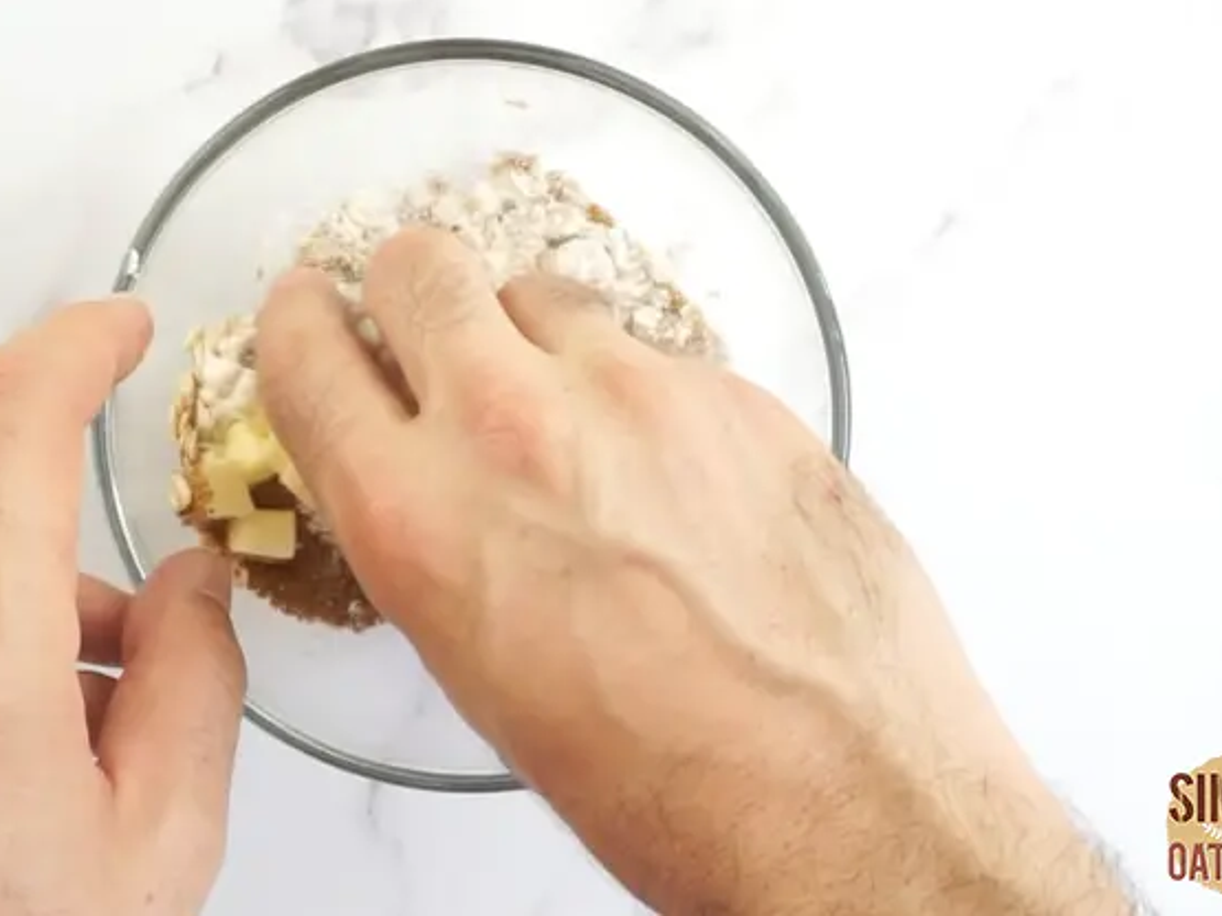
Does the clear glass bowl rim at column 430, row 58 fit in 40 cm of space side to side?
yes
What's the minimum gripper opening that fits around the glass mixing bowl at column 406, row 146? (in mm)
My estimate is 187 mm.
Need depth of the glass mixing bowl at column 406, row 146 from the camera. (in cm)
About 65.9 cm from the camera.
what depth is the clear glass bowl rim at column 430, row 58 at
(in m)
Somewhere near 0.641 m.
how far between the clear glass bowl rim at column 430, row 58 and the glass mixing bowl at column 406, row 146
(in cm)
roughly 2.9 cm
